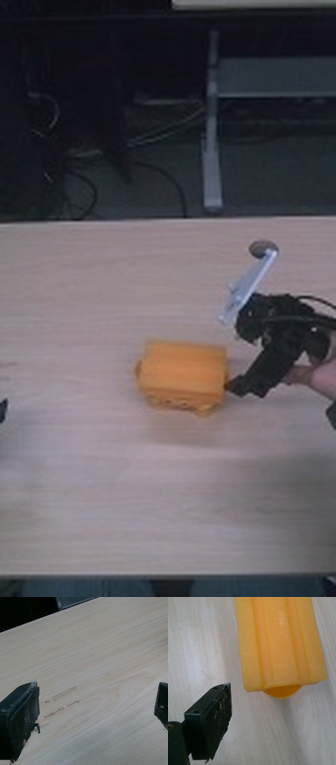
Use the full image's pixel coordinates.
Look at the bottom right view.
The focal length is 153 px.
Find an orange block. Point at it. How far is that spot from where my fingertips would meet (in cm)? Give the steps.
Where the fingertips would meet: pixel (283, 689), depth ≈ 11.2 cm
Orange block: pixel (280, 642), depth ≈ 13.2 cm
Forward = object depth - fingertip depth = 13.2 - 11.2 = 2.0 cm
Right of the fingertips ≈ 0.0 cm
Down from the fingertips ≈ -4.0 cm
Distance = √(forward² + right² + down²) = √(2.0² + 0.0² + (-4.0)²) = 4.5 cm
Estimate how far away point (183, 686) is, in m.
0.206
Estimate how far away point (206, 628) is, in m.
0.223
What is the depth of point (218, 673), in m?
0.212
